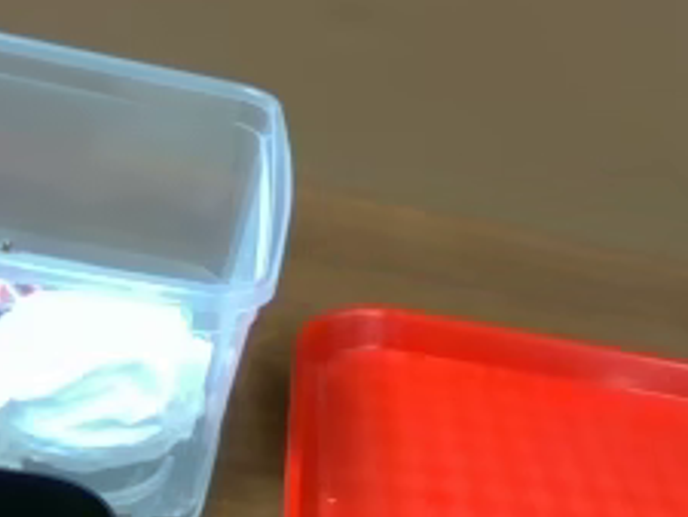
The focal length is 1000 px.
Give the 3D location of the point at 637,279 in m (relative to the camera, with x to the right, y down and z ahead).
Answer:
(0.187, 0.014, 0.617)

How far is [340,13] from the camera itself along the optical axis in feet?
1.916

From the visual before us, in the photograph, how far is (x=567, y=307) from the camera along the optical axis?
1.839 feet

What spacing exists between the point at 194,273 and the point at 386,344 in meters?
0.096

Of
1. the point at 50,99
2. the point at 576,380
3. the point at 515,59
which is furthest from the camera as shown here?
the point at 515,59

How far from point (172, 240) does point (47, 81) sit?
0.290 feet

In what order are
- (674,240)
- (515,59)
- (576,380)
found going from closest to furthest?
(576,380) < (515,59) < (674,240)

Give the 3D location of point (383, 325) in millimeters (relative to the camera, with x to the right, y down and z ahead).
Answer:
(20, 32, 473)

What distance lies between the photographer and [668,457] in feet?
1.458

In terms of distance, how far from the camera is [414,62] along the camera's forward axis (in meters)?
0.598

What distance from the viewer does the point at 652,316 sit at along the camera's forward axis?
0.573 metres

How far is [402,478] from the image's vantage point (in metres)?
0.392

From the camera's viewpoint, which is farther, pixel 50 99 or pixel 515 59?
pixel 515 59

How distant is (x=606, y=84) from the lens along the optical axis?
23.84 inches

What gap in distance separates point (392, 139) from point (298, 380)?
0.791ft

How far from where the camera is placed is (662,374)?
19.27 inches

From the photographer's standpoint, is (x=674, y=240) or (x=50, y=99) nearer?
(x=50, y=99)

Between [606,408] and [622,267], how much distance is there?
0.589ft

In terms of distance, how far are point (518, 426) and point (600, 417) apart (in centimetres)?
4.9

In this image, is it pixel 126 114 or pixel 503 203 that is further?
pixel 503 203

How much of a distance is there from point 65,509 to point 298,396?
13.8cm

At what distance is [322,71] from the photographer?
600mm

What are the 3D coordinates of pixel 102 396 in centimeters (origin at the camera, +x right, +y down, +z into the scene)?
(-7.3, 4.2, 30.8)
